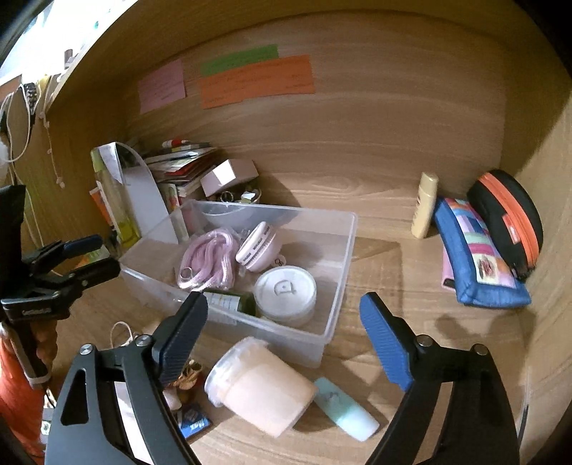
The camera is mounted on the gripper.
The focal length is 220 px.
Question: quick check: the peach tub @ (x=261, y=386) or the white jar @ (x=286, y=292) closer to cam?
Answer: I'd say the peach tub.

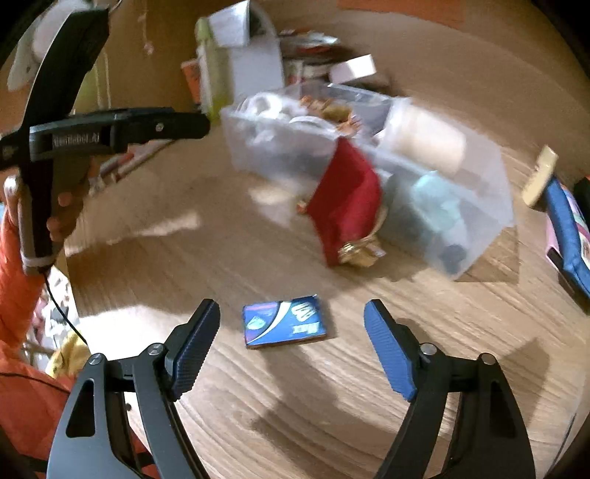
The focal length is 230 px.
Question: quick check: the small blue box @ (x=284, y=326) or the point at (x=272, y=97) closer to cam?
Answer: I'd say the small blue box @ (x=284, y=326).

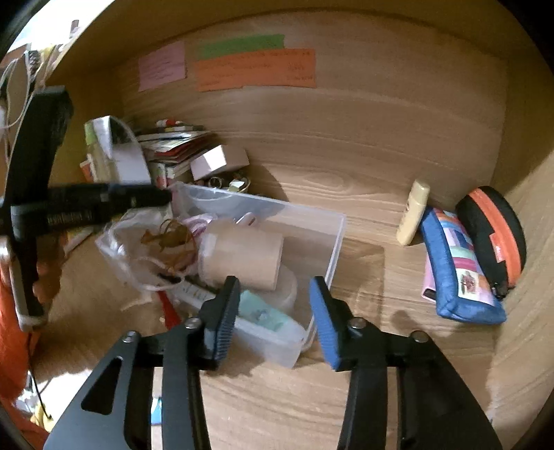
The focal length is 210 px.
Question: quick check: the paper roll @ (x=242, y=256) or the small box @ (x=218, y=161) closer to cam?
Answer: I'd say the paper roll.

